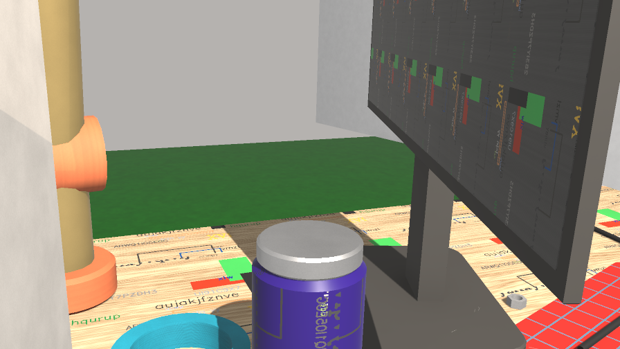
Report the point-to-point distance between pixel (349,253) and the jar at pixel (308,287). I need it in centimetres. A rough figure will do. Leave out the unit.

3

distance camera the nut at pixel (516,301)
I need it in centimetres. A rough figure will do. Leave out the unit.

53

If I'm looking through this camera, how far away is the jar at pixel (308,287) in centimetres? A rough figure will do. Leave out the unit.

34

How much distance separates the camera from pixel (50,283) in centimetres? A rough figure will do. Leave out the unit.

34

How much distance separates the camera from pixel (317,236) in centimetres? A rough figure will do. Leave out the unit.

37

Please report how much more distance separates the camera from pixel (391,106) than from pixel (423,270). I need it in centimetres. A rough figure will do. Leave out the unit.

9

